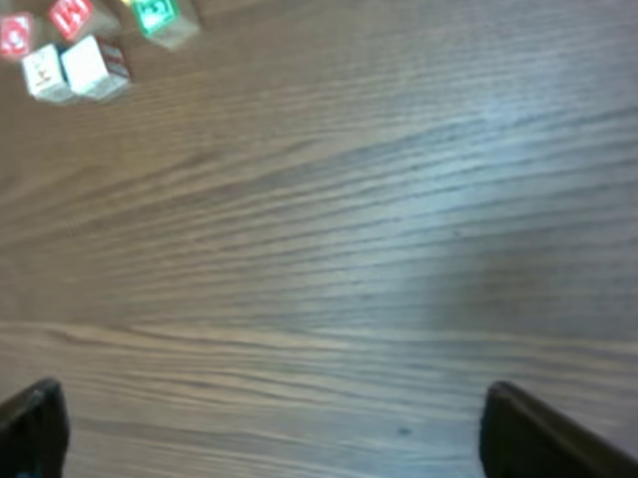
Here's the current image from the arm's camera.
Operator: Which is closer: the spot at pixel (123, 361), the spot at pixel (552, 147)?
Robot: the spot at pixel (552, 147)
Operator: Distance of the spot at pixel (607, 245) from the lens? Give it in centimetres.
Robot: 28.9 cm
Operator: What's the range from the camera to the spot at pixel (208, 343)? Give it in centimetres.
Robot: 36.2 cm
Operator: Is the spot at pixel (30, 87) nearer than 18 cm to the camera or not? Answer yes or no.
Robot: no
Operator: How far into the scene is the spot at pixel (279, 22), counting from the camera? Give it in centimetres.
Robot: 33.4 cm
